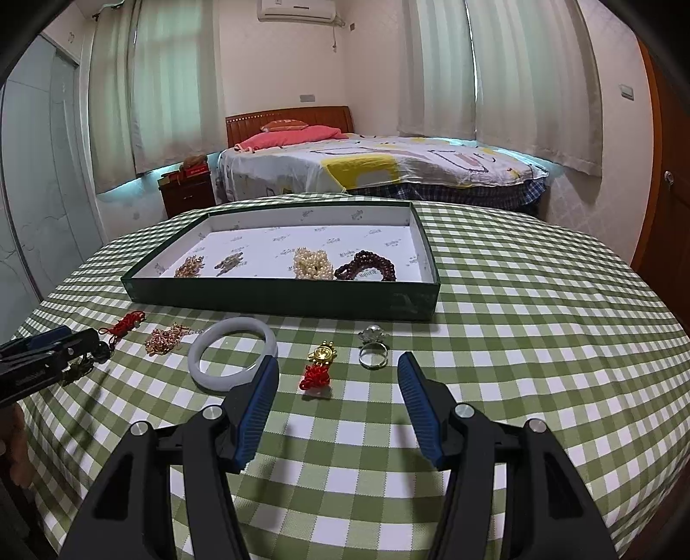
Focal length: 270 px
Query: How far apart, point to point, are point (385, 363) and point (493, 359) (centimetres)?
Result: I'd say 8.0 cm.
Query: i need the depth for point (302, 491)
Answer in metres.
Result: About 0.103 m.
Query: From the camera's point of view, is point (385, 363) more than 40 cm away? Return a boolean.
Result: false
